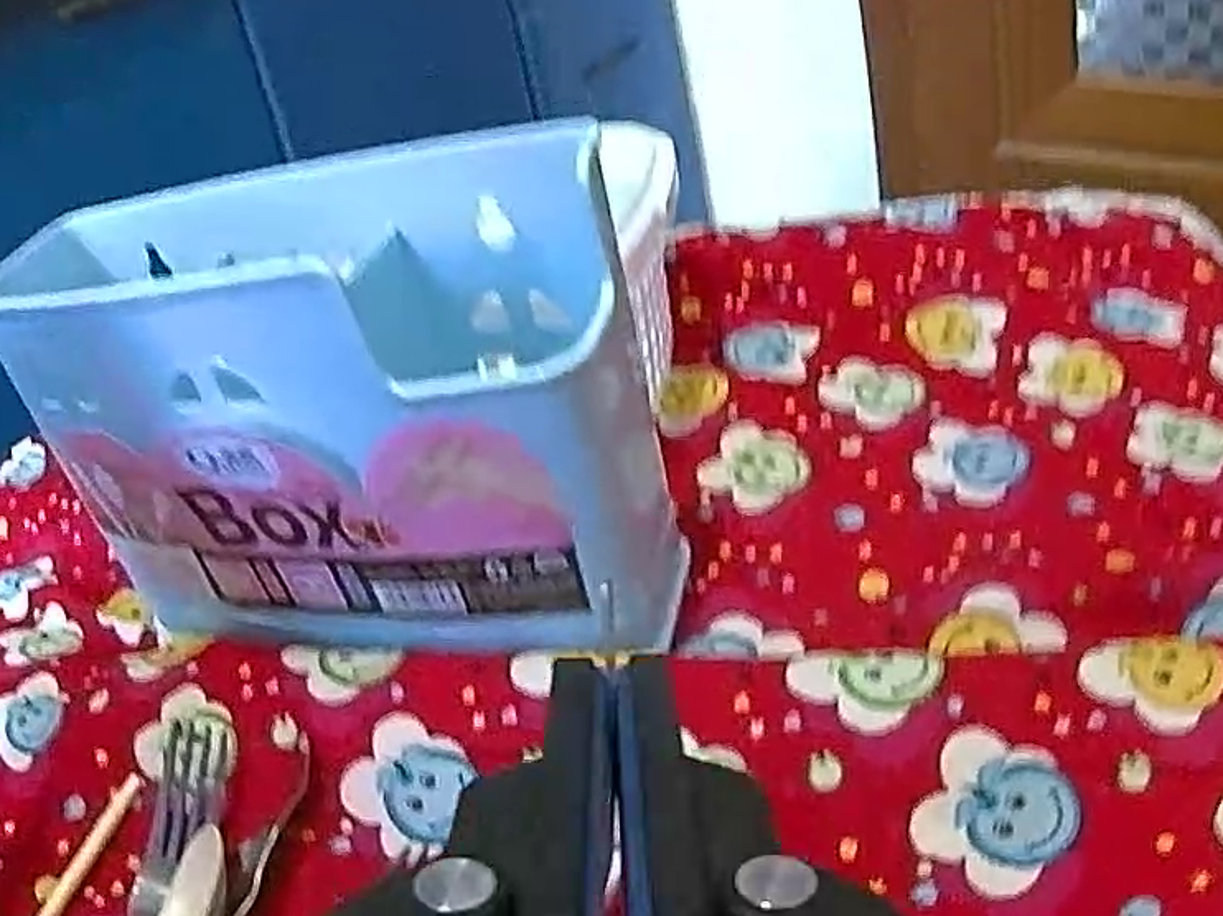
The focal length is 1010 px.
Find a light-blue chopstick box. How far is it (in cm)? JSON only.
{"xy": [345, 397], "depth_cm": 23.4}
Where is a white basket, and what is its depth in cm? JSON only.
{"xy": [638, 160], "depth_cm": 35.8}
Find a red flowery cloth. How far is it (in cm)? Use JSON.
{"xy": [1123, 710], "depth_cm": 21.5}
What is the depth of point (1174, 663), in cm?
22.0
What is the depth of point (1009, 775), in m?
0.211
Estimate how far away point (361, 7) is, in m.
0.909
